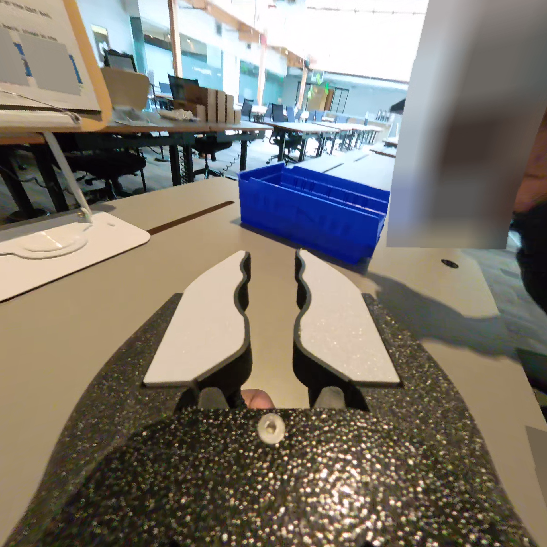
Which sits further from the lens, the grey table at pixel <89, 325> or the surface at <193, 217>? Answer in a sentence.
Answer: My answer is the surface at <193, 217>.
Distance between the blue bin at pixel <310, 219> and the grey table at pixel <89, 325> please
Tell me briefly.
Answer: Roughly 36cm.
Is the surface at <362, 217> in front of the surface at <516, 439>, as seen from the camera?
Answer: No.
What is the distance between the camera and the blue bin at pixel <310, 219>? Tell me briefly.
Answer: 43cm.
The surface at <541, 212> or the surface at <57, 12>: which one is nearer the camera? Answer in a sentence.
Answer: The nearer one is the surface at <541, 212>.
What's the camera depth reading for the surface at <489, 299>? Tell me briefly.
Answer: Roughly 41cm from the viewpoint.
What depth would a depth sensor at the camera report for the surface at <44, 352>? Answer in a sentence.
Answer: It's about 22cm away.
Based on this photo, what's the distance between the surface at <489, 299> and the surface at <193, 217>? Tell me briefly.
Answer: Looks like 59cm.
